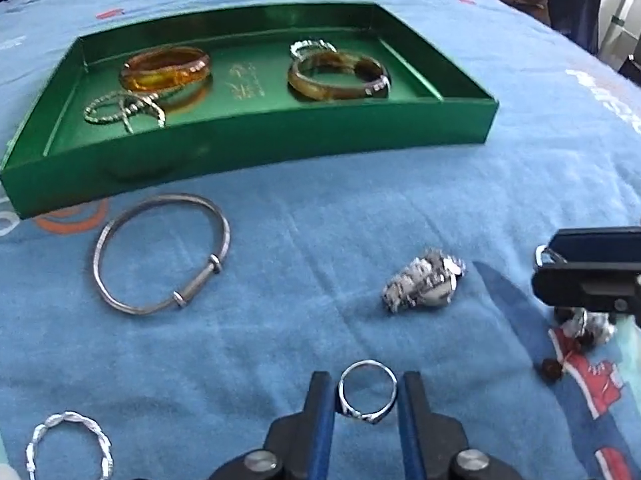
[request] In an upside-down mirrored copy of this picture, flipped only top to bottom, which half holds the silver watch: right or left?
[reply] right
[request] Would pulling the silver watch to the left bring it closer to the centre of the photo?
[reply] yes
